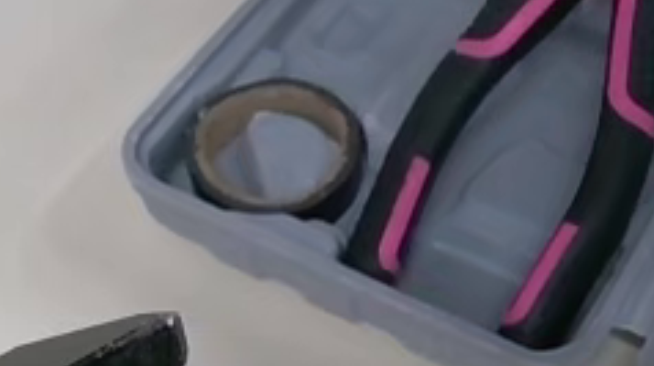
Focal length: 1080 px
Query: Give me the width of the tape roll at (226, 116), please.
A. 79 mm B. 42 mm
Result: B. 42 mm
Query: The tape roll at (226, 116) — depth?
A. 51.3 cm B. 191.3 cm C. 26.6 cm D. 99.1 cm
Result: C. 26.6 cm
